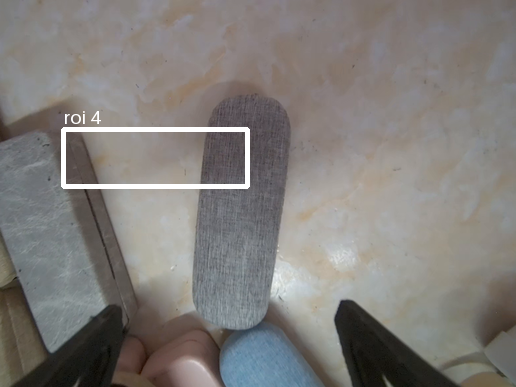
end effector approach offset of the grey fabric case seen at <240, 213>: 7.2 cm.
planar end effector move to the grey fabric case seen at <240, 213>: 0.8 cm right / 0.8 cm up.
